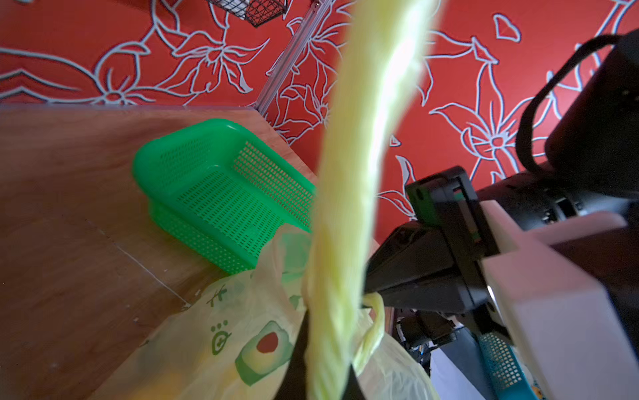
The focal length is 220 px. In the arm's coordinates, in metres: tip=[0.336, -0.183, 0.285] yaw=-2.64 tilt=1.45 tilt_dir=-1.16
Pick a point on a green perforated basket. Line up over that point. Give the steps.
Green perforated basket: at (223, 189)
Where the gripper would land: below the picture
Gap right in the picture ≈ -0.068 m
Gap up in the picture ≈ 0.337 m
Picture right, in the arm's axes = (cos(yaw), sin(yaw)) = (cos(-2.64), sin(-2.64)) = (-0.877, -0.481)
Picture up, in the arm's axes = (-sin(yaw), cos(yaw)) = (0.481, -0.877)
Move = gap right · picture right + gap up · picture up = -0.068 · (-0.877, -0.481) + 0.337 · (0.481, -0.877) = (0.222, -0.263) m
New position = tip + move = (0.336, -0.183) + (0.222, -0.263) = (0.558, -0.446) m
Distance to move = √(0.222² + (-0.263)²) = 0.344 m
Lined up to begin with (within 0.02 m)? 0.344 ≥ 0.02, so no
